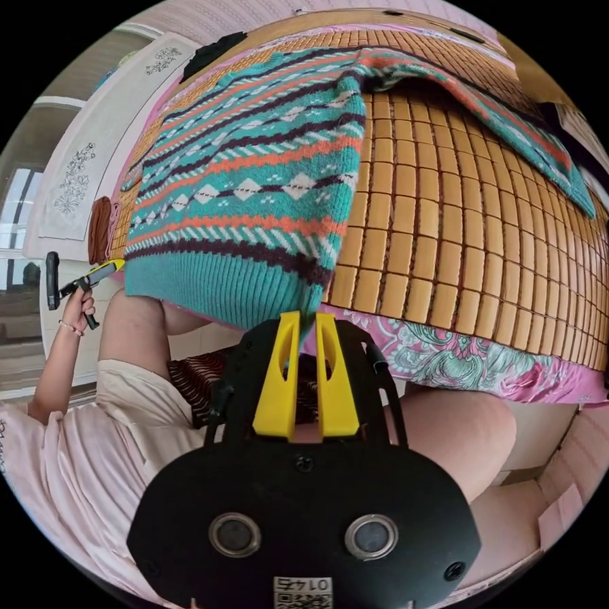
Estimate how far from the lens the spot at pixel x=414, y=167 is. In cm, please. That's 15.7 cm.
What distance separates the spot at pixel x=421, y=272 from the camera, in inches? That's 6.3 in.
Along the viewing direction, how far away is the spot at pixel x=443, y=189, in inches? Depth: 5.8 in.
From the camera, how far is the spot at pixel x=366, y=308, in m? 0.179 m or so.
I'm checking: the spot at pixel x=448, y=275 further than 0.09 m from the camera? Yes
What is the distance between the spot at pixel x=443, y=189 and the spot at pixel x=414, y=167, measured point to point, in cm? 4.0 cm
